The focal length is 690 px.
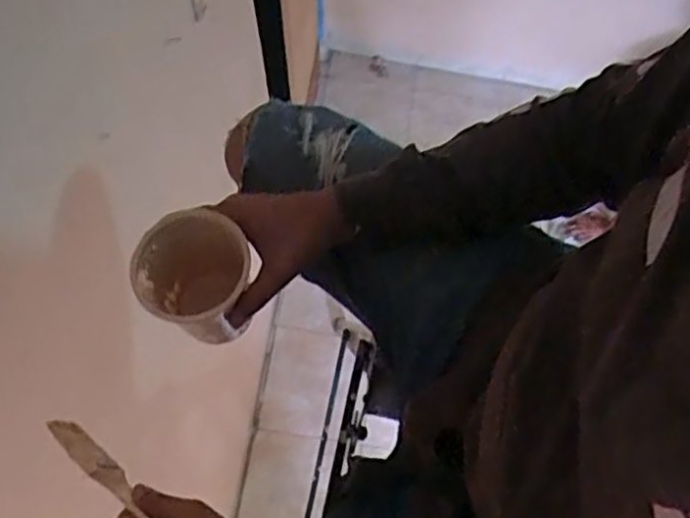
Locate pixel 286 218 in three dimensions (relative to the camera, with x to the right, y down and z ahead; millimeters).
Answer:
(-46, -32, 550)

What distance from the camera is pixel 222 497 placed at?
206.2 cm

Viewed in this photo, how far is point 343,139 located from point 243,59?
0.841 meters

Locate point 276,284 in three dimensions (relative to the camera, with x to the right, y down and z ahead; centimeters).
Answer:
(-5.4, 2.0, 54.8)

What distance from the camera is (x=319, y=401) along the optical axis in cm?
248.8

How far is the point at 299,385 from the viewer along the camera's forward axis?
97.20 inches

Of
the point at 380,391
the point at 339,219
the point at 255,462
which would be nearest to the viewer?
the point at 339,219

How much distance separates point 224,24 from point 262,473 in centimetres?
153.6

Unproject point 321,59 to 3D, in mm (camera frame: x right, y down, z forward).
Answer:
(-91, -791, 2742)

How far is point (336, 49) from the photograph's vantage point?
2.743 metres

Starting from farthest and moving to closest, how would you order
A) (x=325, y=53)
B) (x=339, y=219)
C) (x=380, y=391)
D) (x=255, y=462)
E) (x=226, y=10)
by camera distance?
1. (x=325, y=53)
2. (x=255, y=462)
3. (x=226, y=10)
4. (x=380, y=391)
5. (x=339, y=219)

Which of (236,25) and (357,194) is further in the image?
(236,25)

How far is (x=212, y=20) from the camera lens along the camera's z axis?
4.125 ft

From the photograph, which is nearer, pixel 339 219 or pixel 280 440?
pixel 339 219

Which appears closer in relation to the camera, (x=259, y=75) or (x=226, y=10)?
(x=226, y=10)

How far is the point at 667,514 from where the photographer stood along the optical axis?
26.4cm

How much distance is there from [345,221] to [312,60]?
7.419 feet

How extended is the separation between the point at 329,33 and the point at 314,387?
1.337 meters

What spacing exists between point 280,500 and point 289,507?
1.50 inches

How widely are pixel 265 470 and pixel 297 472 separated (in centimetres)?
11.0

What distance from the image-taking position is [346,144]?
640mm

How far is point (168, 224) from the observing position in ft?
1.699

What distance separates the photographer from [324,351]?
2.524 metres
